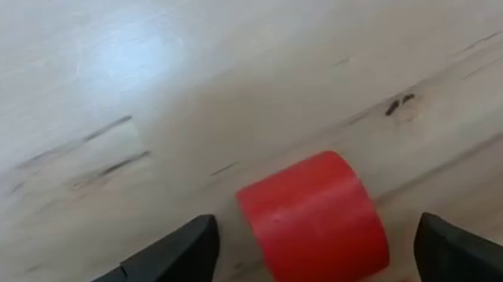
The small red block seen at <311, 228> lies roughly 0.020 m from the fingertips.
